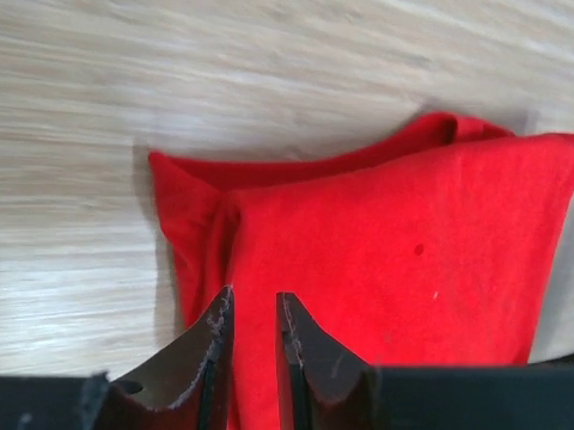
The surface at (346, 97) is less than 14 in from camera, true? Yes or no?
yes
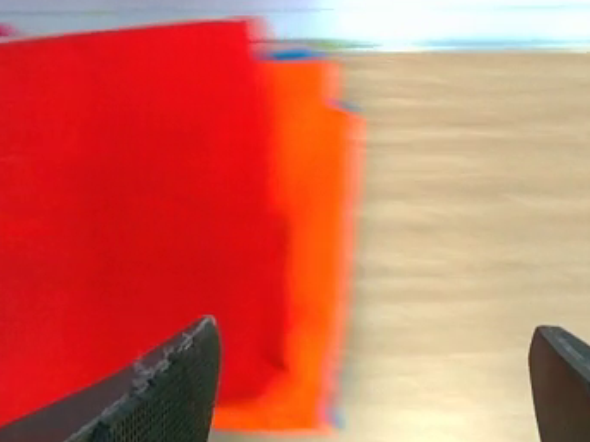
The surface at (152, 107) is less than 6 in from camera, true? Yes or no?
no
